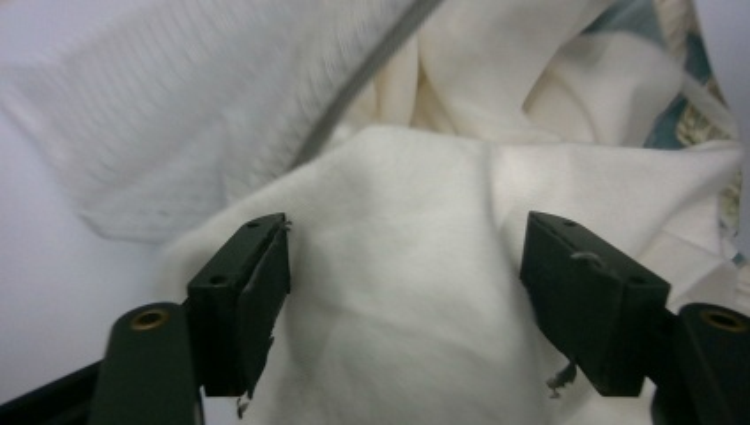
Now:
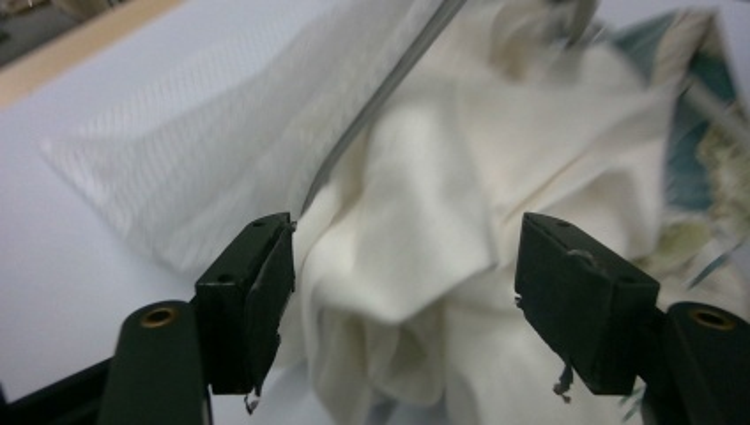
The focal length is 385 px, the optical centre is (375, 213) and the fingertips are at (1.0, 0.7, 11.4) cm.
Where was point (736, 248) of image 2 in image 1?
[734, 237]
